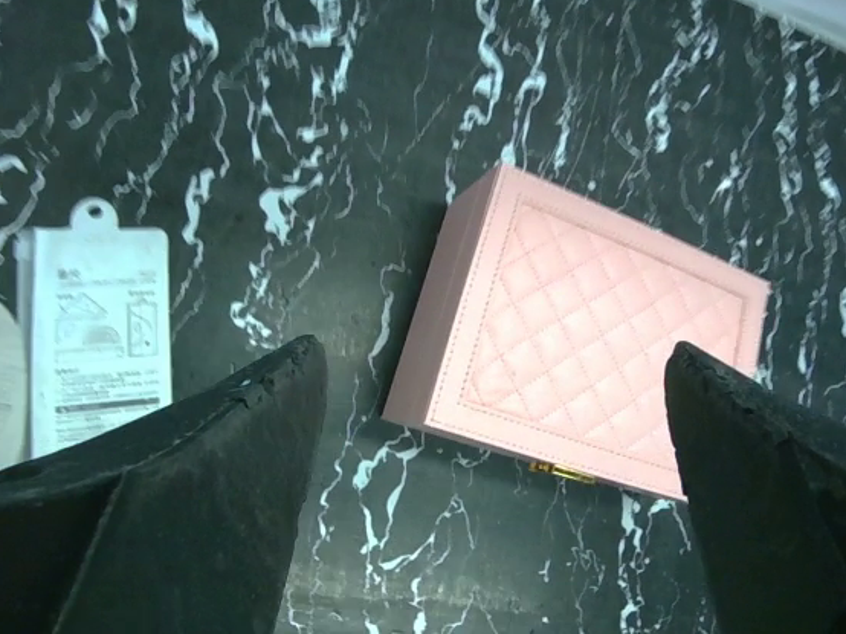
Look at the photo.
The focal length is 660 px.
axial distance tip to the white paper tag near 90,266 = 18cm
the white paper tag near 90,266 lateral offset = left 26cm
Euclidean distance to the pink box near 567,291 from fingertips = 28cm
